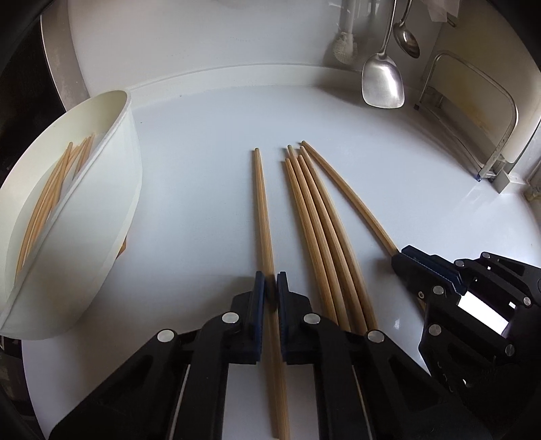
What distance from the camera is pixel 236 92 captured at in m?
0.278

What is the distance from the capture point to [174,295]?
0.121 metres

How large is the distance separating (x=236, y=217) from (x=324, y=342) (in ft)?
0.369

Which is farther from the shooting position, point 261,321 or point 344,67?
point 344,67

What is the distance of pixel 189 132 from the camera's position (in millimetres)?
217

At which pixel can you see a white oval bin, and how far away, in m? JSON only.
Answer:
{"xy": [101, 220], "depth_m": 0.096}

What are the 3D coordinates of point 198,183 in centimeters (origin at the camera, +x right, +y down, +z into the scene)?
(-6.4, -3.8, 17.3)

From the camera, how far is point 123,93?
0.131m

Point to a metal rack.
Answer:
(490, 135)

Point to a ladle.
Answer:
(407, 41)

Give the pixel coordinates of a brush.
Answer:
(345, 51)

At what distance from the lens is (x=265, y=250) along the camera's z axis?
5.46 inches

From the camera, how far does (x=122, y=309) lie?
111mm

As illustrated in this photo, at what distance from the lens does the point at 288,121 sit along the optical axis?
0.231 m

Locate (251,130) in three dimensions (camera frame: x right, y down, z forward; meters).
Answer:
(-0.021, -0.108, 0.217)

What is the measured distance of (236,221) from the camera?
153 mm

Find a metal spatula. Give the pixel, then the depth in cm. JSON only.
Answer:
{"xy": [384, 81], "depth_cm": 22.7}

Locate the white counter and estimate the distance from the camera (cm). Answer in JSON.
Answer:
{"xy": [203, 169], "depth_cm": 18.2}

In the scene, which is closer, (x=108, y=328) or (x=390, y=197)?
(x=108, y=328)

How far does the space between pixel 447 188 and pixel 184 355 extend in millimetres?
299

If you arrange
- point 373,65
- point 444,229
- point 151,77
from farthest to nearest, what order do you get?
point 151,77
point 373,65
point 444,229

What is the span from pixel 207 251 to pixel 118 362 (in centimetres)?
10.8

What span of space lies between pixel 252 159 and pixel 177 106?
0.623ft
